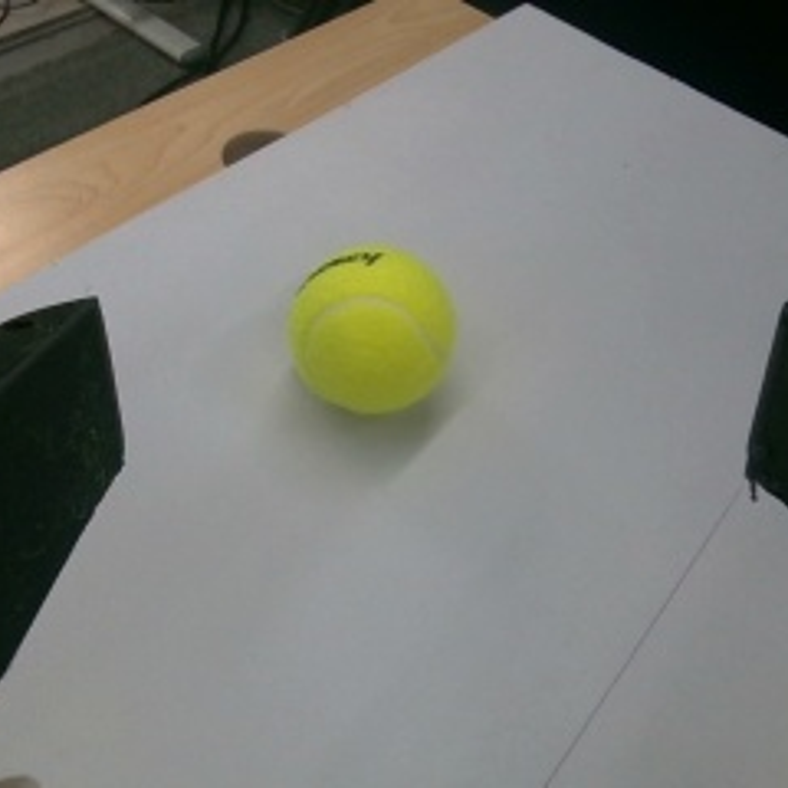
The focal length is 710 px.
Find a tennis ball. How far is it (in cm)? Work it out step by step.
Pixel: (372, 329)
Edge pixels: (372, 247), (372, 412)
Span in the image = 412 − 247 = 165 px
Actual span ≈ 6.2 cm
Depth = focal length × actual span / span in the image = 710 × 6.2 / 165 = 26.7 cm
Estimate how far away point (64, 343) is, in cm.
8.3
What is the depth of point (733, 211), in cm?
41.2
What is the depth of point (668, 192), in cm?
41.7
